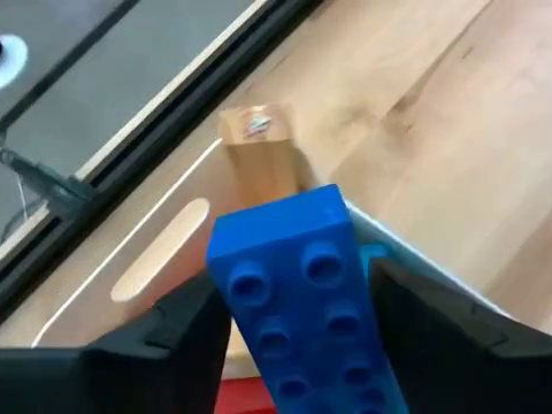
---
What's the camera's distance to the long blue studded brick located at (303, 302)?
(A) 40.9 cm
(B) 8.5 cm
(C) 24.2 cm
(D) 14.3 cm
B
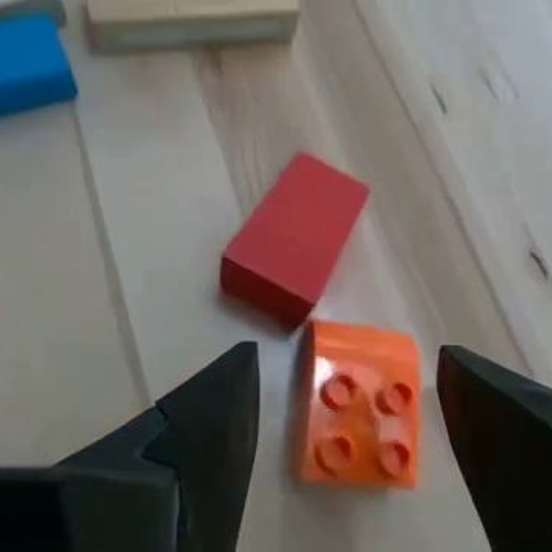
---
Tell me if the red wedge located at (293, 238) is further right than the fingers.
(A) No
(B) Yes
A
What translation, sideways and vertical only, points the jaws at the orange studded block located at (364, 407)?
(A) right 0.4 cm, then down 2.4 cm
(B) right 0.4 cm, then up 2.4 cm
A
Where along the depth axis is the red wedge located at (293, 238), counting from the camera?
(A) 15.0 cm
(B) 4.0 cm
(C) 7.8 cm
A
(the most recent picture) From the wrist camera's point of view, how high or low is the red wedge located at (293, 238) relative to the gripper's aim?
up 1.5 cm
